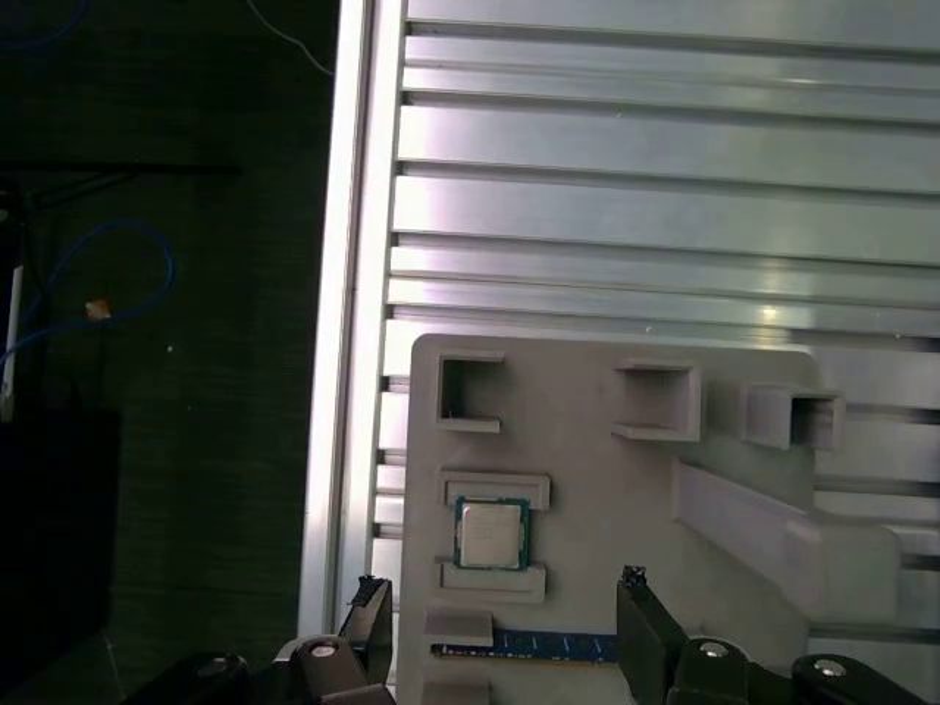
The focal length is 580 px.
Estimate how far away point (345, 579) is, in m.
0.321
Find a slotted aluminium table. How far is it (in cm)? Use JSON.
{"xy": [633, 191], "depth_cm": 32.2}
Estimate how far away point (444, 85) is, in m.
0.325
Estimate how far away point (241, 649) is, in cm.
115.7
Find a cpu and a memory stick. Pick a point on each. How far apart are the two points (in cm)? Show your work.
Cpu: pixel (491, 532), depth ≈ 29.7 cm
Memory stick: pixel (550, 644), depth ≈ 29.7 cm
Difference in the image plane ≈ 6.6 cm
Depth difference = 29.7 - 29.7 = 0.0 cm
Distance = √(difference in the image plane² + depth difference²) = √(6.6² + 0.0²) = 6.6 cm
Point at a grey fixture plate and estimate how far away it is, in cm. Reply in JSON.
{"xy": [588, 483], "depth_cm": 31.1}
